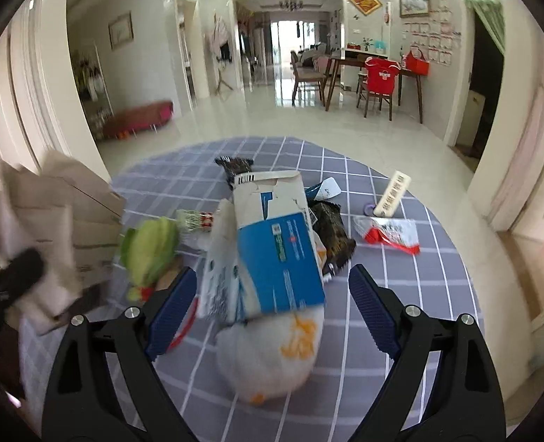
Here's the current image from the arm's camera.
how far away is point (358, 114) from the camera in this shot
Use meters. ~2.216 m
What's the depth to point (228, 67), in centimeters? ~309.4 cm
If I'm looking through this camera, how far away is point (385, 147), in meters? ~1.646 m
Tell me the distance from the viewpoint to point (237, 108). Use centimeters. ~258.8 cm
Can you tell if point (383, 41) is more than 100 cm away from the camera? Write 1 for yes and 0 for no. 1
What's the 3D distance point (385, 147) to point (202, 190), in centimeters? ~187.1 cm
